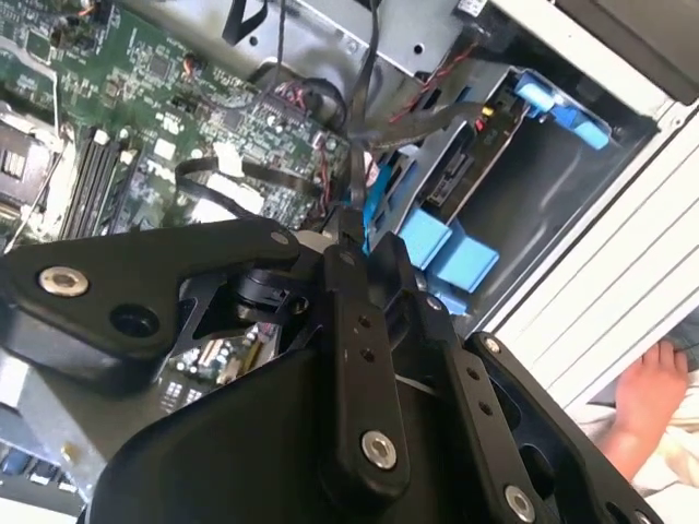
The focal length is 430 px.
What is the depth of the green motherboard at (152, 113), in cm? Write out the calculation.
Real span ≈ 13.4 cm
Edge pixels: (98, 208), (190, 49)
Span in pixels = √((190 − 98)² + (208 − 49)²) = 184 px
Depth = focal length × real span ÷ span in pixels = 430 × 13.4 ÷ 184 = 31.3 cm
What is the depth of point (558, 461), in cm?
9.0
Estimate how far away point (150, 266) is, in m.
0.078
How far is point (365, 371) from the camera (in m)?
0.078
